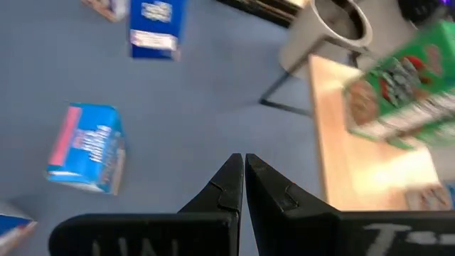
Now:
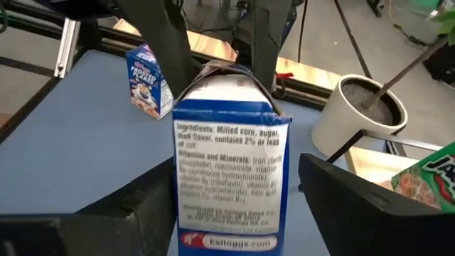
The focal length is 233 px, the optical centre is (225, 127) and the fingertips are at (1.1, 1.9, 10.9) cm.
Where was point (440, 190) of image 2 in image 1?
[382, 91]
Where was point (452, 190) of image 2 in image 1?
[393, 91]
